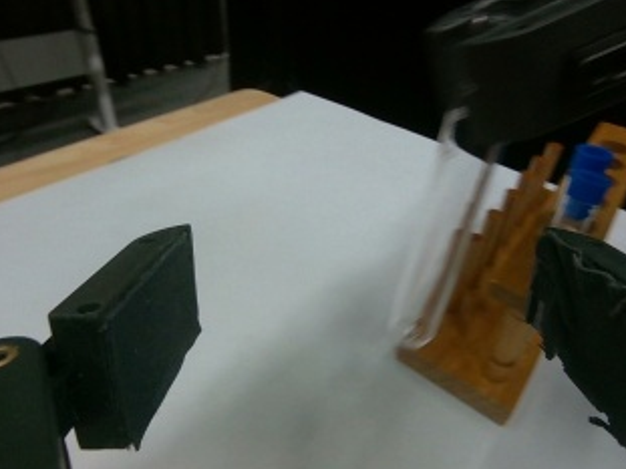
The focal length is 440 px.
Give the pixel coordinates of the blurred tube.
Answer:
(443, 236)

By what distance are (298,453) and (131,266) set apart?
16.7cm

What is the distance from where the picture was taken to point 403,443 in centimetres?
21.8

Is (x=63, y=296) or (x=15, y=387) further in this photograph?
(x=63, y=296)

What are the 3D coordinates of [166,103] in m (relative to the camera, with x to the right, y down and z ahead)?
(-0.675, -0.602, 2.023)

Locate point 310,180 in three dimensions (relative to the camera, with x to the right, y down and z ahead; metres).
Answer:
(-0.002, -0.051, 0.411)

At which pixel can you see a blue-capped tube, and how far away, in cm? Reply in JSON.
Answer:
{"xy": [588, 186], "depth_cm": 19.2}

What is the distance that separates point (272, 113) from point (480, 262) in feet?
1.137

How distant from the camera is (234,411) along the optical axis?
22.7cm

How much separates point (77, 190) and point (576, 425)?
0.399 metres

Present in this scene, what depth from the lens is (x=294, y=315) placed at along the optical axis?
0.281 meters

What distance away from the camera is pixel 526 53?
0.273 ft

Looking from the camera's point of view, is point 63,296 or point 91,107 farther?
point 91,107

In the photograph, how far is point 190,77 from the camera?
2312 millimetres

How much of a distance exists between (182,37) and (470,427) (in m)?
2.466

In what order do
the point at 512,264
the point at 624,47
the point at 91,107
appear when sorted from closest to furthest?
the point at 624,47 → the point at 512,264 → the point at 91,107

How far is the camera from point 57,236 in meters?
0.327

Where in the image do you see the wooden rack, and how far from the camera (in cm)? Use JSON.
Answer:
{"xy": [502, 296], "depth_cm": 19.0}

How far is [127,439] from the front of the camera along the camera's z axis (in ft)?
0.235

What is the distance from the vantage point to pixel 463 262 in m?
0.244
